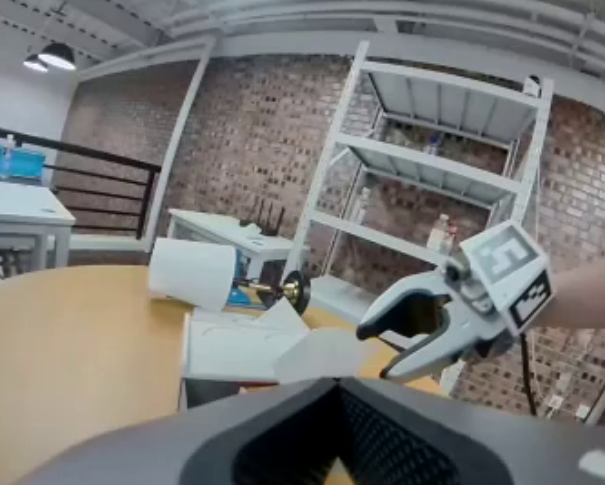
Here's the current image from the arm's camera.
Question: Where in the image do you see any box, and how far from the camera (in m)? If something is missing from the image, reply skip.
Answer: (229,351), 0.39 meters

